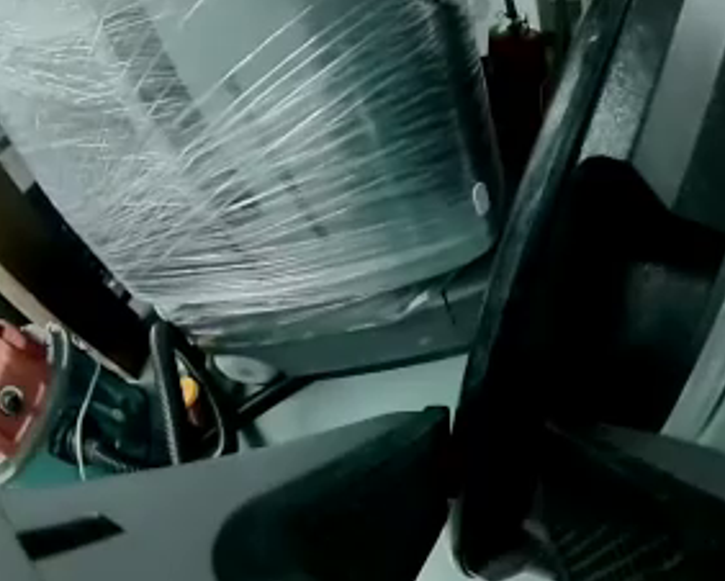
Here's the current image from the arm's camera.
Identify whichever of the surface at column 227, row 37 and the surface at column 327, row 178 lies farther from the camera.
The surface at column 327, row 178
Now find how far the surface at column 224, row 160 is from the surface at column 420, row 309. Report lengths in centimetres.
35.6 cm
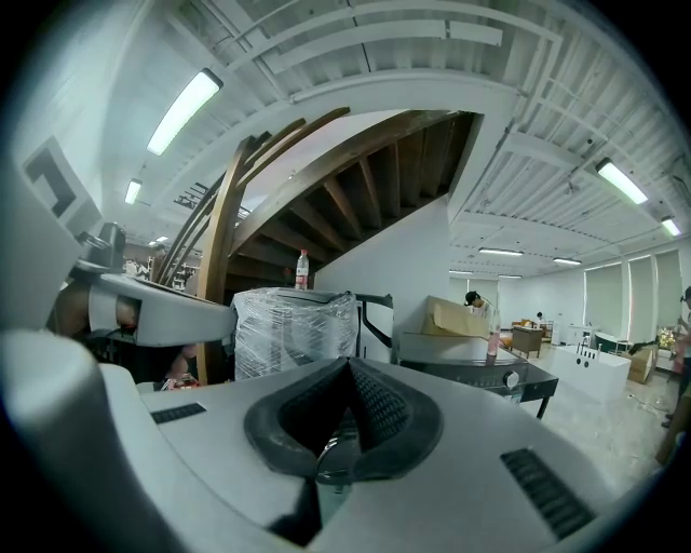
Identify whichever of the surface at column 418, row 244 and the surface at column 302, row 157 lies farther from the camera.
The surface at column 418, row 244
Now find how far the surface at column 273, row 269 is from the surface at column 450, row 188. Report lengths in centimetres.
234.9 cm
